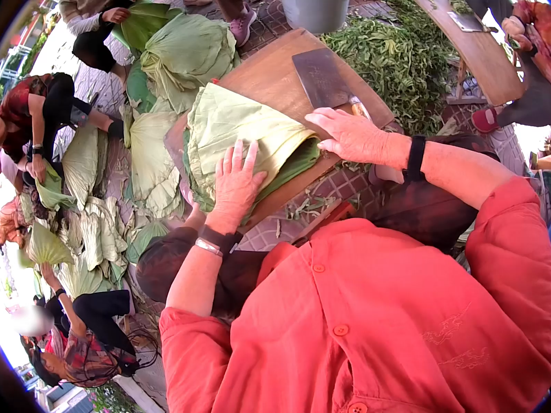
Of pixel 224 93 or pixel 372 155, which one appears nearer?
pixel 372 155

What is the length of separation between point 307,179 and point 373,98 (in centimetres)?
23.2

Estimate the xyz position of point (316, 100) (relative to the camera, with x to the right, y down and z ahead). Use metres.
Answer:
(0.083, -0.219, 0.391)

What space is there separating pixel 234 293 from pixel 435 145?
42.8 centimetres

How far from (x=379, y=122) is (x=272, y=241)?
522 mm

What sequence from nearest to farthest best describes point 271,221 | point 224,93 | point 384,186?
1. point 224,93
2. point 384,186
3. point 271,221

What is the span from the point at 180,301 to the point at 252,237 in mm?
466

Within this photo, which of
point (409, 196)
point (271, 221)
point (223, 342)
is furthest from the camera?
point (271, 221)

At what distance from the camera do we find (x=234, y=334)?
24.2 centimetres

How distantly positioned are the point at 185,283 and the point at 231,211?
0.15 m

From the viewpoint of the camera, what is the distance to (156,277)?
33.1 centimetres

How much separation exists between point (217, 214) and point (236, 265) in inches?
4.70

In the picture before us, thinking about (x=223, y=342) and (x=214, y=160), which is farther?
(x=214, y=160)

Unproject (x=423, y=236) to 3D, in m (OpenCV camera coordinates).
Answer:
(0.263, 0.057, 0.309)

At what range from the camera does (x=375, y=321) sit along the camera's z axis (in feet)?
0.59

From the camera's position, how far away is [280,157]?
395 mm

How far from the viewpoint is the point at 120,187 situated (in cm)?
87.9

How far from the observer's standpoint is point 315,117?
323mm

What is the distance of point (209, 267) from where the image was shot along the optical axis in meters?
0.33

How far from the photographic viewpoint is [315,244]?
0.997ft

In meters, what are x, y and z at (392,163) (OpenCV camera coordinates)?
(0.165, -0.060, 0.262)

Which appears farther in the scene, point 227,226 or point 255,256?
point 255,256

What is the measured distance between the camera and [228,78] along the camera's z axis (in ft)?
1.41
